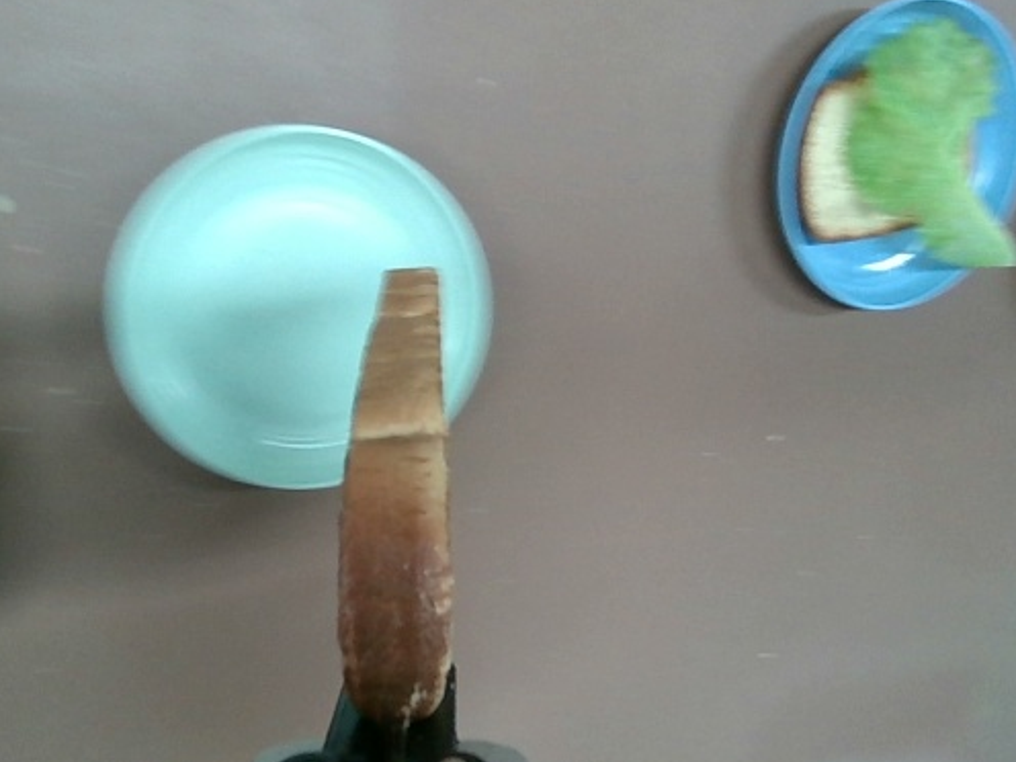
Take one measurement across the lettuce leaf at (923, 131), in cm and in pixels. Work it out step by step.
Real size ≈ 15.2 cm
Edge pixels: (908, 29), (942, 260)
Size in pixels = √((942 - 908)² + (260 - 29)²) = 233 px
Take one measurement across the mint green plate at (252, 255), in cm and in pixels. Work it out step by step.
Real size ≈ 20.8 cm
Edge pixels: (130, 397), (458, 203)
Size in pixels = √((458 - 130)² + (397 - 203)²) = 381 px
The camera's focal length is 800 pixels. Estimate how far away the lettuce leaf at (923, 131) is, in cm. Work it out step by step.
Depth = focal length · real size / size in pixels = 800 · 15.2 / 233 = 52.2 cm
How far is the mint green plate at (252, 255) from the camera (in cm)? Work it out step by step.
Depth = focal length · real size / size in pixels = 800 · 20.8 / 381 = 43.7 cm
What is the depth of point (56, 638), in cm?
46.6
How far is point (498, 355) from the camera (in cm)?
49.9
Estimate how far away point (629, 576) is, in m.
0.581
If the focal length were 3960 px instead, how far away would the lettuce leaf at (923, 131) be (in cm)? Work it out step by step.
Depth = focal length · real size / size in pixels = 3960 · 15.2 / 233 = 258.3 cm
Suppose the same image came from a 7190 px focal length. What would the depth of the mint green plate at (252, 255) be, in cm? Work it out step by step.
Depth = focal length · real size / size in pixels = 7190 · 20.8 / 381 = 392.5 cm
